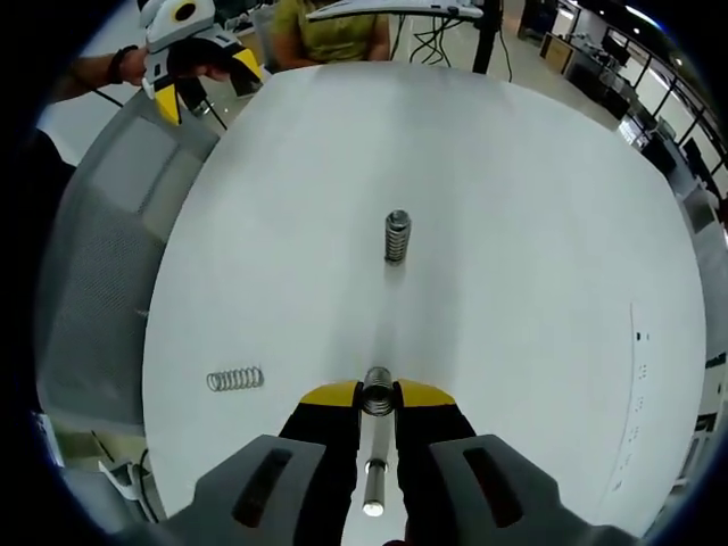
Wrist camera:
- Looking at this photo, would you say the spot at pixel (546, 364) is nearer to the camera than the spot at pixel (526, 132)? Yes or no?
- yes
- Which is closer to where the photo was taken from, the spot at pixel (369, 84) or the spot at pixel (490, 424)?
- the spot at pixel (490, 424)
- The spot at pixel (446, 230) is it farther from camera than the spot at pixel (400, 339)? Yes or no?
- yes
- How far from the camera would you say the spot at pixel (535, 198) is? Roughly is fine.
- about 21 cm
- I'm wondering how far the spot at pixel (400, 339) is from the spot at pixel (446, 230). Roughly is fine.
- about 10 cm
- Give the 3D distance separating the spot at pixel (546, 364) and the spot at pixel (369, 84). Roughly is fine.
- about 42 cm
